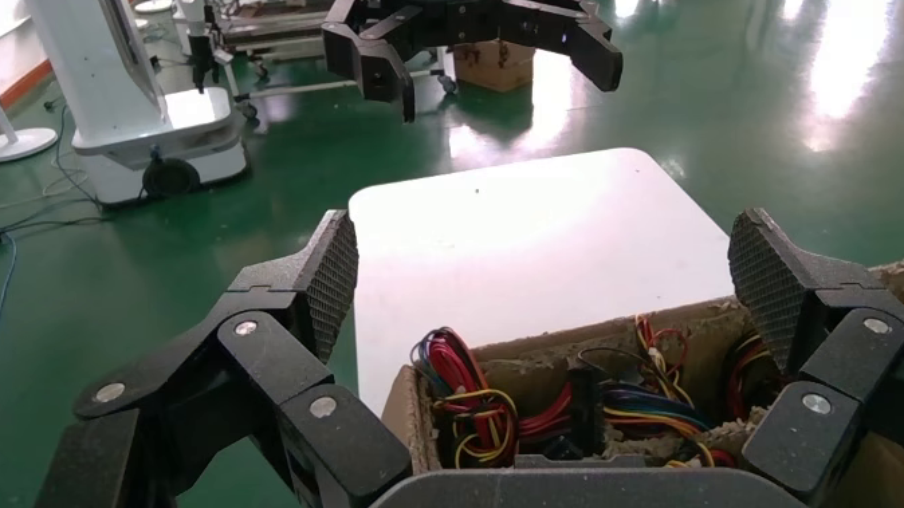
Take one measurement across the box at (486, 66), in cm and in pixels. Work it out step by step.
Real size ~ 43.2 cm
Endpoints: (455, 66), (533, 66)
Apparent size = 533 - 455 = 78 px
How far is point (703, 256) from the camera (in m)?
0.893
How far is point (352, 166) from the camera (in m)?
2.568
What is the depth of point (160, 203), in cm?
234.3
